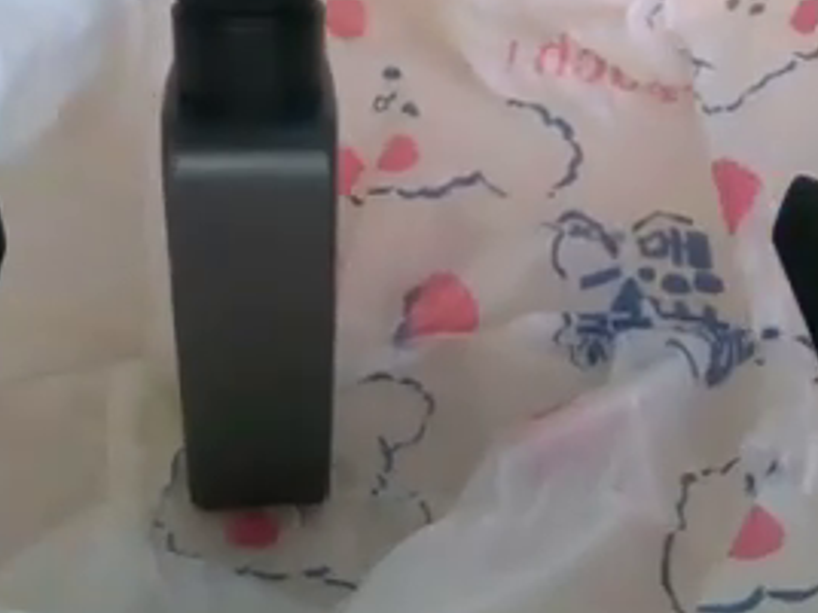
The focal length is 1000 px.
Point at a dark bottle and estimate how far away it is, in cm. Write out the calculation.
Location: (254, 230)
Opposite edges: (166, 207), (334, 207)
Span in pixels = 334 - 166 = 168 px
Physical span ≈ 3.3 cm
Depth = focal length × physical span / span in pixels = 1000 × 3.3 / 168 = 19.6 cm
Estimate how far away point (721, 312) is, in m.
0.260
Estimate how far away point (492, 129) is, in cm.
33.8
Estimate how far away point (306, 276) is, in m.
0.206
